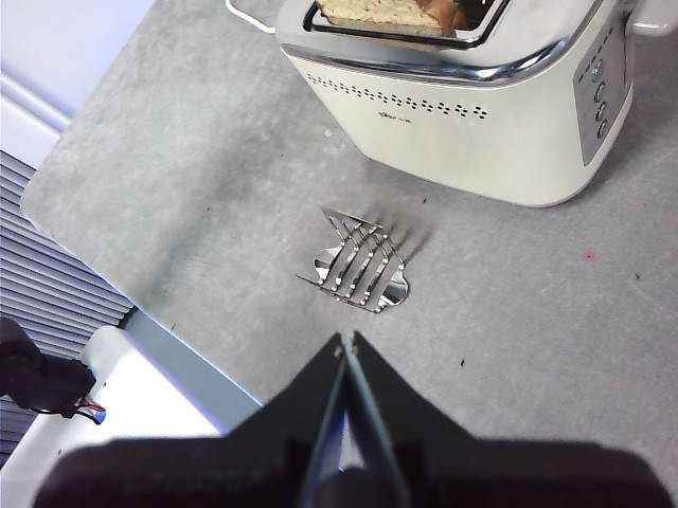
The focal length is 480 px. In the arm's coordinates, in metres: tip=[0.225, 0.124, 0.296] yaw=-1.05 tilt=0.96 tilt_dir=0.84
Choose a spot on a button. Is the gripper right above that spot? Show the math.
Button: pixel (596, 73)
Where the gripper would land: (507, 475)
Offset right in the picture: about 0.110 m
Offset up in the picture: about 0.220 m
Picture right, in the arm's axes = (cos(yaw), sin(yaw)) = (cos(-1.05), sin(-1.05)) = (0.498, -0.867)
Picture up, in the arm's axes = (-sin(yaw), cos(yaw)) = (0.867, 0.498)
Move = offset right * picture right + offset up * picture up = 0.110 * (0.498, -0.867) + 0.220 * (0.867, 0.498) = (0.246, 0.014) m
New position = tip + move = (0.225, 0.124) + (0.246, 0.014) = (0.471, 0.138) m
Length of the move = sqrt(0.246^2 + 0.014^2) = 0.246 m
Lined up (within 0.02 m)? 0.246 >= 0.02, so no
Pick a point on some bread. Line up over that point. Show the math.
Bread: pixel (404, 16)
Where the gripper would land: (507, 475)
Offset right in the picture: about 0.003 m
Offset up in the picture: about 0.258 m
Picture right, in the arm's axes = (cos(yaw), sin(yaw)) = (cos(-1.05), sin(-1.05)) = (0.498, -0.867)
Picture up, in the arm's axes = (-sin(yaw), cos(yaw)) = (0.867, 0.498)
Move = offset right * picture right + offset up * picture up = 0.003 * (0.498, -0.867) + 0.258 * (0.867, 0.498) = (0.225, 0.126) m
New position = tip + move = (0.225, 0.124) + (0.225, 0.126) = (0.450, 0.250) m
Length of the move = sqrt(0.225^2 + 0.126^2) = 0.258 m
Already lined up (within 0.02 m)? 0.258 >= 0.02, so no
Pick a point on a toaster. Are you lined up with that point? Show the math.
Toaster: pixel (504, 108)
Where the gripper would land: (507, 475)
Offset right in the picture: about 0.052 m
Offset up in the picture: about 0.195 m
Picture right, in the arm's axes = (cos(yaw), sin(yaw)) = (cos(-1.05), sin(-1.05)) = (0.498, -0.867)
Picture up, in the arm's axes = (-sin(yaw), cos(yaw)) = (0.867, 0.498)
Move = offset right * picture right + offset up * picture up = 0.052 * (0.498, -0.867) + 0.195 * (0.867, 0.498) = (0.195, 0.052) m
New position = tip + move = (0.225, 0.124) + (0.195, 0.052) = (0.420, 0.176) m
Length of the move = sqrt(0.195^2 + 0.052^2) = 0.202 m
Lined up (within 0.02 m)? 0.202 >= 0.02, so no
